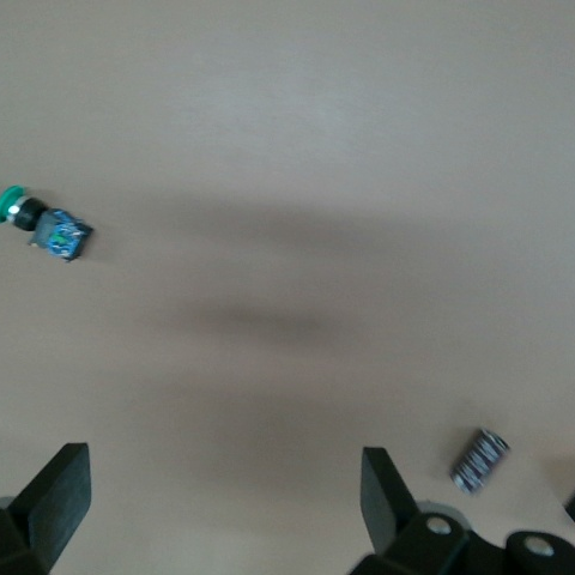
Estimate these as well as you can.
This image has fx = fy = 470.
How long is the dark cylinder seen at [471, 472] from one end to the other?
65mm.
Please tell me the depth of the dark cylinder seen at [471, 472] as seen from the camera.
462mm.
